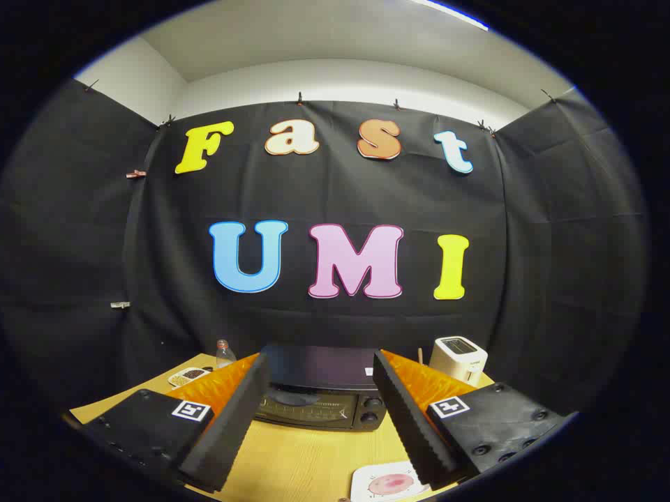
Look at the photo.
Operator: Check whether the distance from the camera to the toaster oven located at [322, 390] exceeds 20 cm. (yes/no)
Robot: yes
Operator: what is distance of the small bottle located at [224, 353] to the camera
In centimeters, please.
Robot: 50.5 cm.
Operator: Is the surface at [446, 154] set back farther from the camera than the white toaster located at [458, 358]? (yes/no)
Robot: yes
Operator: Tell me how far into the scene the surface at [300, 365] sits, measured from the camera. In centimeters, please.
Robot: It's roughly 45.4 cm from the lens.
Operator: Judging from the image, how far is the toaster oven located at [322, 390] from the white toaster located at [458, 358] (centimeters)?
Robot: Straight line: 41.8 cm.
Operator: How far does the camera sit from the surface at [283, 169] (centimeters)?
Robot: Roughly 89.9 cm.
